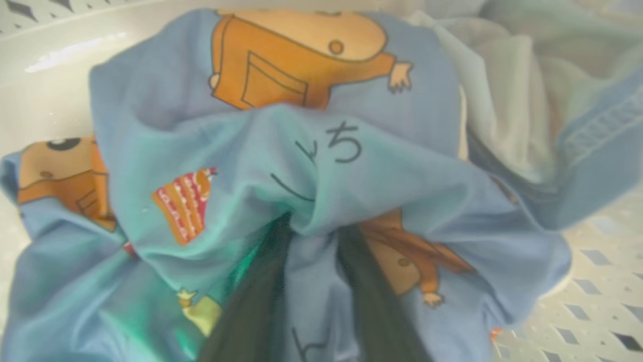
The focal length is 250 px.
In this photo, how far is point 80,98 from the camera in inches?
3.74

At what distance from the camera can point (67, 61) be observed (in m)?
0.087

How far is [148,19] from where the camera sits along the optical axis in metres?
0.086

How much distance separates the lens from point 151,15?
0.085 meters

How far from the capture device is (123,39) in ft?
0.294

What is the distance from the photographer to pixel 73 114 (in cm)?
9.7

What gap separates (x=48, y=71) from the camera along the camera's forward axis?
8.7 centimetres

